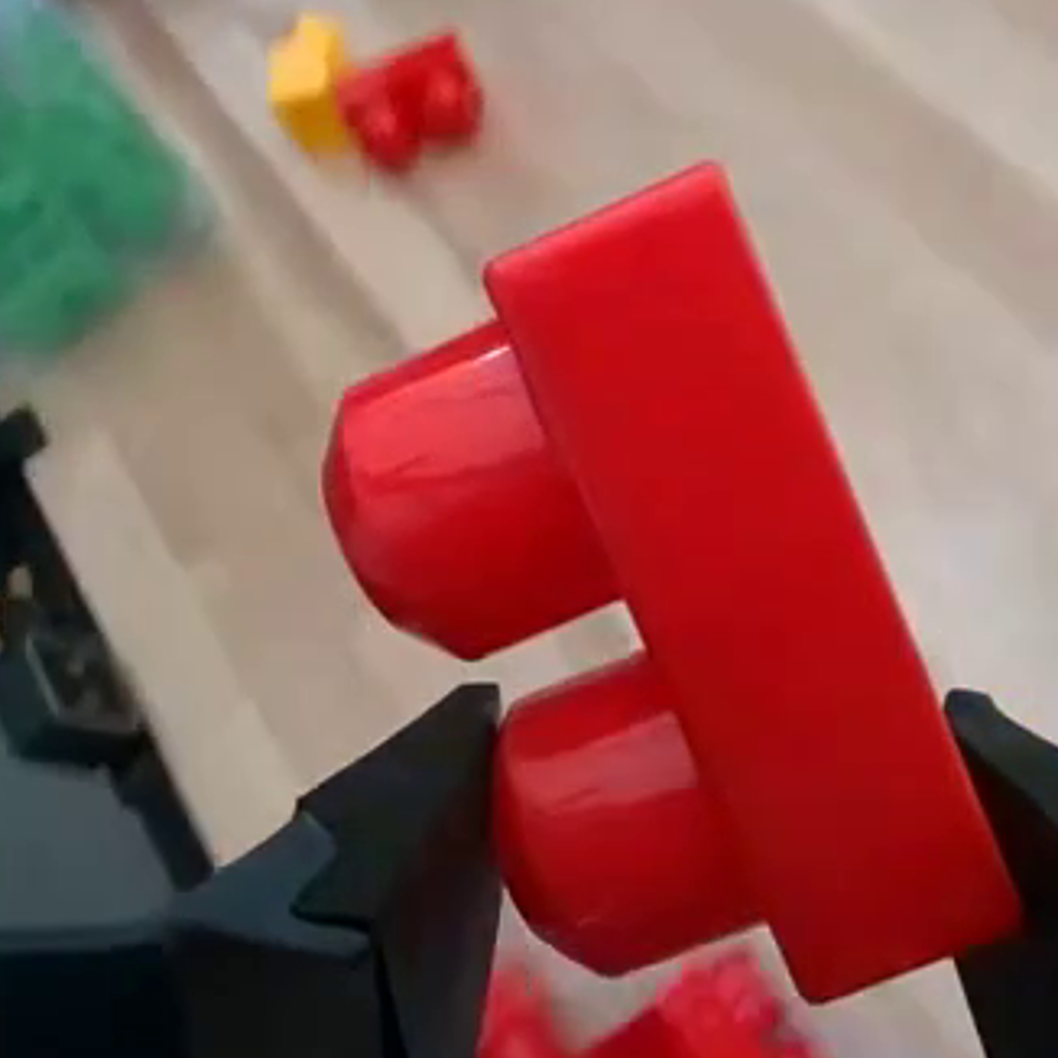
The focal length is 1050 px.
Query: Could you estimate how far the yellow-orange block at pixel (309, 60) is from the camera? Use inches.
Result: About 19.8 in.
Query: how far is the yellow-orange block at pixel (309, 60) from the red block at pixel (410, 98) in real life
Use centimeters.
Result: About 6.2 cm.
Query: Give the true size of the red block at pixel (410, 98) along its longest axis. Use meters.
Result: About 0.062 m.
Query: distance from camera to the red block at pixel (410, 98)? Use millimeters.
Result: About 485 mm.
